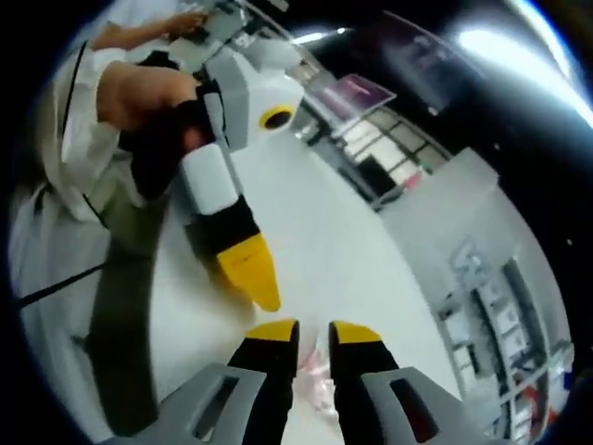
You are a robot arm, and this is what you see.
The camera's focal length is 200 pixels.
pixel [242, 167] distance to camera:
235 millimeters
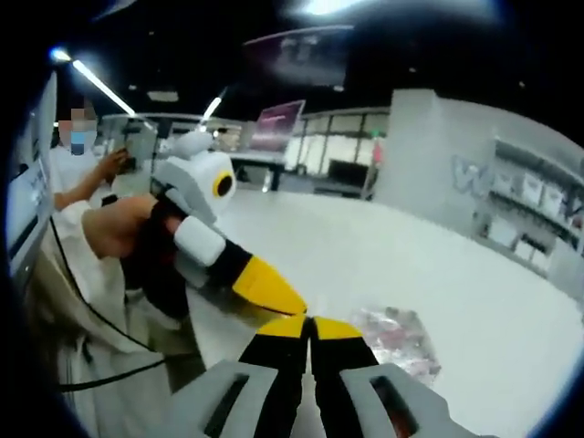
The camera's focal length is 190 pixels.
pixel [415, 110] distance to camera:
2193 millimeters
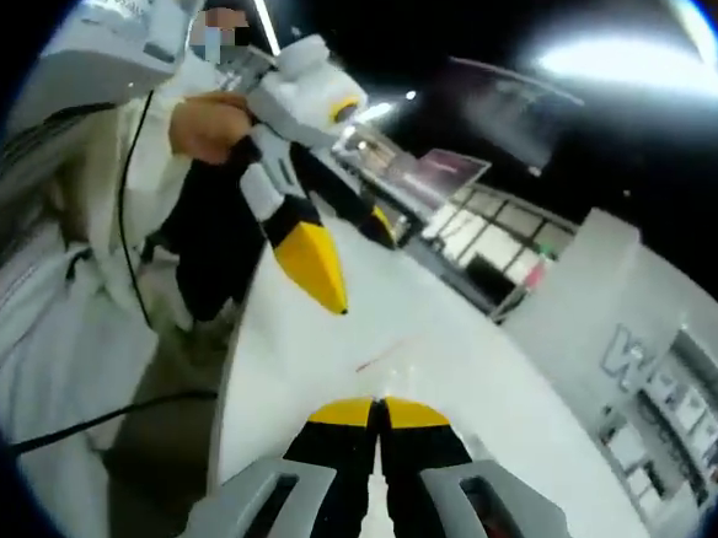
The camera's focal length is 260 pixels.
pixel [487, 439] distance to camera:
182 millimeters
